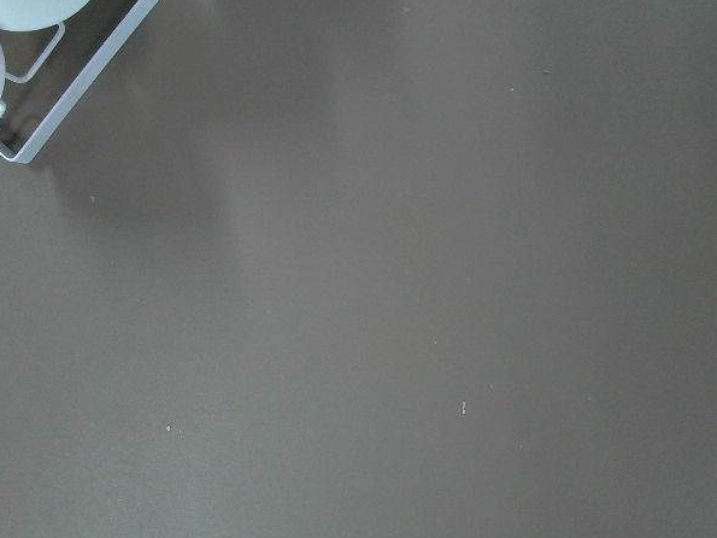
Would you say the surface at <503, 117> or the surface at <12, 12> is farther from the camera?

surface at <503, 117>

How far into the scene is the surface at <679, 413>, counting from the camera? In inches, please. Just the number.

13.2

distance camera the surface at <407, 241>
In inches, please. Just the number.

13.3

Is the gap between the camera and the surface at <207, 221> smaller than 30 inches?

yes

